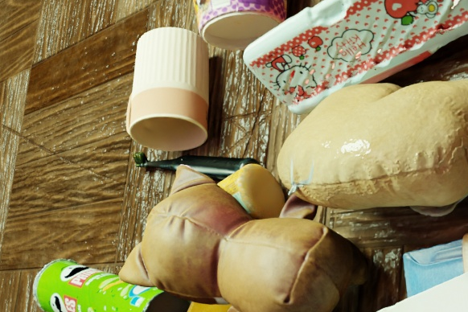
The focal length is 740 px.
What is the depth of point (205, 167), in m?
0.772
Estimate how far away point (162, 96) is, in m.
0.758
